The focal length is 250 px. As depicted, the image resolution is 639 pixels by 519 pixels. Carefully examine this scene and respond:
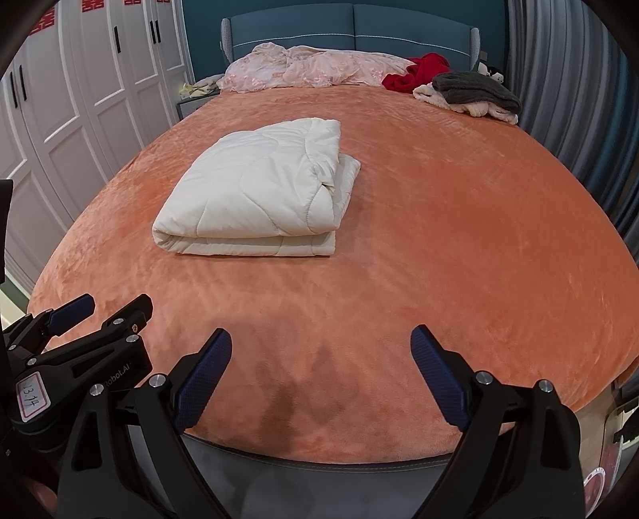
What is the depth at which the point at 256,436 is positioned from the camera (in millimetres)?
177

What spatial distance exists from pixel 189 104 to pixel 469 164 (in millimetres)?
1945

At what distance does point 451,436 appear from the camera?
0.162 metres

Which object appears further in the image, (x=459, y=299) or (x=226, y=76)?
(x=226, y=76)

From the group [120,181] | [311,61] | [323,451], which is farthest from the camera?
[311,61]

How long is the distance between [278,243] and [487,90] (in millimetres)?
1143

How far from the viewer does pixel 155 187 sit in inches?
18.02

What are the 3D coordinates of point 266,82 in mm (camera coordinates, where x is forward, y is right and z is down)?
(1084, -301, -995)

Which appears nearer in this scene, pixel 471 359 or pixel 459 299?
pixel 471 359

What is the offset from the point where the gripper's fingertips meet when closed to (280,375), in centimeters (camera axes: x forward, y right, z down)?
(8.5, -3.9, 7.2)

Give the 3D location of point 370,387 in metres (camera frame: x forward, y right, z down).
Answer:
(0.203, 0.047, 0.117)

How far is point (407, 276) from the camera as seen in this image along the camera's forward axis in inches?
10.94

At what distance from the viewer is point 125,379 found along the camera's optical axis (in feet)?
0.243

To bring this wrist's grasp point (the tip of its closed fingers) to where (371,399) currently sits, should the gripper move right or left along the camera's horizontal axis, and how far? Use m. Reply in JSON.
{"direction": "right", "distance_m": 0.046}

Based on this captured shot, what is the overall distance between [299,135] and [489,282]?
334 mm

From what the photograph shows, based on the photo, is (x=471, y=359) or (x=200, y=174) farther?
(x=200, y=174)

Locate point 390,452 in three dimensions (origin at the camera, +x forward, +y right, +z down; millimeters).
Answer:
(163, 62, 170)

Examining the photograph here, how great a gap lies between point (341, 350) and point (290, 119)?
2.298ft

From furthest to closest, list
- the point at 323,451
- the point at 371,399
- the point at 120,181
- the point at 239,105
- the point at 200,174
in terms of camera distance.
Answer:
1. the point at 239,105
2. the point at 120,181
3. the point at 200,174
4. the point at 371,399
5. the point at 323,451

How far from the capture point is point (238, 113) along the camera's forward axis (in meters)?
0.782

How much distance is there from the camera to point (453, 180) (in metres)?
0.415

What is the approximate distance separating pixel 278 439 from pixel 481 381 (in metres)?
0.184

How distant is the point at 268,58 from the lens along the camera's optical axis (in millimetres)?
1061

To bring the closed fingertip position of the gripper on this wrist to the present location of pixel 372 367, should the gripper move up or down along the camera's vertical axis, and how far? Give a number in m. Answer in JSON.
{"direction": "down", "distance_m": 0.065}

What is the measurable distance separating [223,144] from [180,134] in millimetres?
557

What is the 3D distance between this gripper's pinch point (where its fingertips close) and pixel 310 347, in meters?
0.112

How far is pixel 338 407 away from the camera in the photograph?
19.4 cm
